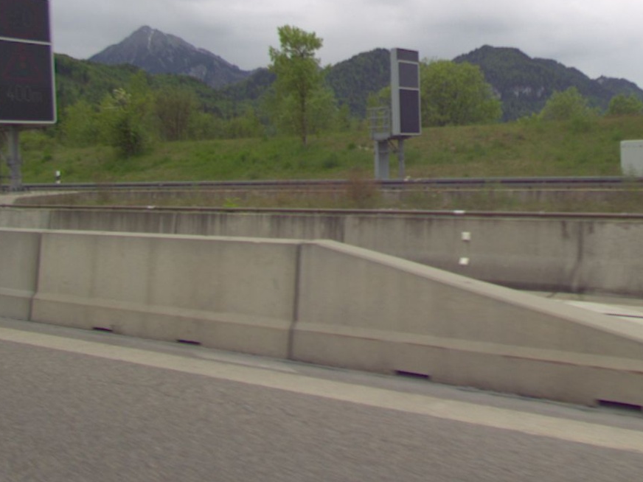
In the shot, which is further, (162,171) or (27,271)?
(162,171)

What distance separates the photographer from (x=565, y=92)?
42354 millimetres

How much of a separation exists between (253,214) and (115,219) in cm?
299

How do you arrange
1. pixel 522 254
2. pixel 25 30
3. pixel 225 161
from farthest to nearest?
pixel 225 161 > pixel 25 30 > pixel 522 254

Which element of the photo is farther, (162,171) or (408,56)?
(162,171)

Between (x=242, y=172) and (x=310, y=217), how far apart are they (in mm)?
29820

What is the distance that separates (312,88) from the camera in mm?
40421

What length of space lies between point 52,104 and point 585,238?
43.3 feet

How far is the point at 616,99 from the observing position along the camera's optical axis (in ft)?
133

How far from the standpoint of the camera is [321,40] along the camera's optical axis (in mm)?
40544

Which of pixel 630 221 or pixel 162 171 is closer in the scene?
pixel 630 221

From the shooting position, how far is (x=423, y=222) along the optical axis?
9590 mm

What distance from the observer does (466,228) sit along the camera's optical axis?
9.16 meters

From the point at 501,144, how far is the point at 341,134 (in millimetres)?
12066

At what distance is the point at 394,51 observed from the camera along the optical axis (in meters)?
27.0

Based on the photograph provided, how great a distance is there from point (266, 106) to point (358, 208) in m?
42.9

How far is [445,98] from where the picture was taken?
152 feet

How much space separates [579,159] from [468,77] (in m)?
21.6

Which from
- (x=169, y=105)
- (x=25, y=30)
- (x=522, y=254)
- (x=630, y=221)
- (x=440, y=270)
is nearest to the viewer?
(x=630, y=221)

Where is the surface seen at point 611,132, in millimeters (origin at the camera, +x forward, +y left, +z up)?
(33516, -13928, 5021)

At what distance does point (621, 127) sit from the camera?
33.7 metres

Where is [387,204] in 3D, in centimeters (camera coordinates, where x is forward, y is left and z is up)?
(1128, -102, 54)

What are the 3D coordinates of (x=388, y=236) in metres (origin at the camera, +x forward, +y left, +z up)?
(9.94, -0.91, 0.05)
